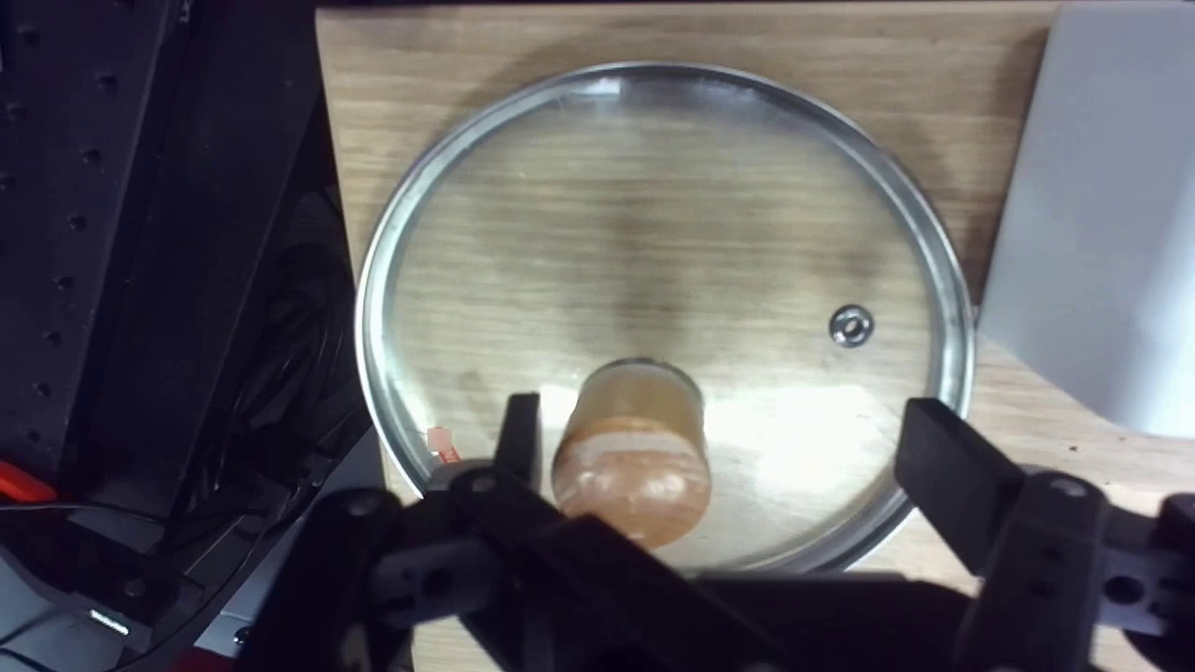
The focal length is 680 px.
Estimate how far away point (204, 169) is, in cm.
22.3
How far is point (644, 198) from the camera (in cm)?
19.4
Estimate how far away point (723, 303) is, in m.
0.204
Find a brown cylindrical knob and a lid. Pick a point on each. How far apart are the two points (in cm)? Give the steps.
Brown cylindrical knob: pixel (628, 465), depth ≈ 14.2 cm
Lid: pixel (661, 216), depth ≈ 19.5 cm
Offset in the image plane ≈ 6.2 cm
Depth offset = 19.5 - 14.2 = 5.3 cm
Straight-line distance = sqrt(offset in the image plane^2 + depth offset^2) = sqrt(6.2^2 + 5.3^2) = 8.2 cm
